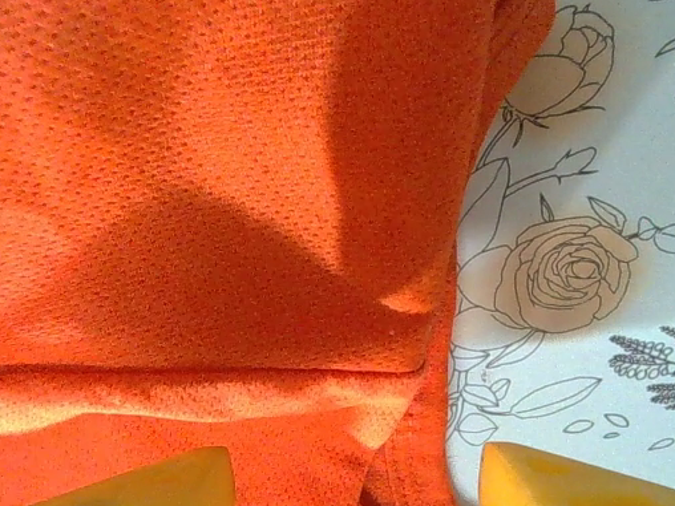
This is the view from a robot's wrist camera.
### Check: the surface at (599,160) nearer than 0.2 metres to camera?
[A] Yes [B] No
A

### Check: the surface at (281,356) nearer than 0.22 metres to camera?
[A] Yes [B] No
A

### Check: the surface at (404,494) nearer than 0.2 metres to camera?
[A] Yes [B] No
A

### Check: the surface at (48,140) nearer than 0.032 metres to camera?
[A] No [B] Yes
A

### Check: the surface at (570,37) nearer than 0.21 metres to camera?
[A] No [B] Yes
B

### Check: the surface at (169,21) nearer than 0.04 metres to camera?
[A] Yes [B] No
B

